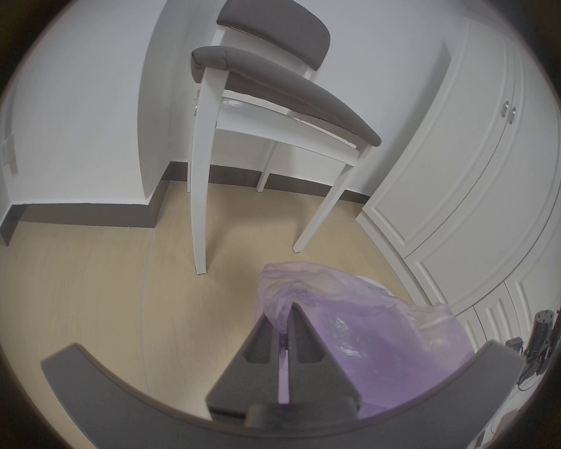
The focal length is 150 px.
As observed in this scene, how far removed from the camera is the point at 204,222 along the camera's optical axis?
250mm

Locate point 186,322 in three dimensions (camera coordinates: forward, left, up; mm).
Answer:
(268, 207, -216)

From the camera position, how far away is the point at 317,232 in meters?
0.689

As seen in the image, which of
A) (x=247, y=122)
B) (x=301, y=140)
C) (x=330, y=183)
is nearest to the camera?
(x=247, y=122)

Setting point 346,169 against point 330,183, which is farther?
point 330,183

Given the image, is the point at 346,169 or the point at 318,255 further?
the point at 318,255

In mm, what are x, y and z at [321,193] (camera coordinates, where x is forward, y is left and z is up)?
(971, -273, 216)

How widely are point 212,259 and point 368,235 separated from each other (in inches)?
34.66

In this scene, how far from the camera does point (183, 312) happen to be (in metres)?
0.279

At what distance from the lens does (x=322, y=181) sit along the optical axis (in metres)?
0.903

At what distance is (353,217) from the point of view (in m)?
0.963

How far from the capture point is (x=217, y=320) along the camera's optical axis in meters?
0.300

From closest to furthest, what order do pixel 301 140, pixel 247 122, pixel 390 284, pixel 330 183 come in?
pixel 247 122, pixel 301 140, pixel 390 284, pixel 330 183

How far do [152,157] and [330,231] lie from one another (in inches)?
30.55

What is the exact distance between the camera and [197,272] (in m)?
0.349

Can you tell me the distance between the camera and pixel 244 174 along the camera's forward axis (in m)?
0.683

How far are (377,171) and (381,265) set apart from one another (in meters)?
0.728

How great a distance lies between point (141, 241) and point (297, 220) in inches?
23.77

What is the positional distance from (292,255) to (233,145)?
506 millimetres

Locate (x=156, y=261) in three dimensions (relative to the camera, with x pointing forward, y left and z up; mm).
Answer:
(329, 330, -96)

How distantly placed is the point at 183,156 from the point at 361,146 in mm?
630

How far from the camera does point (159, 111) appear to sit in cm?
29.0

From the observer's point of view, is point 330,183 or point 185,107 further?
point 330,183
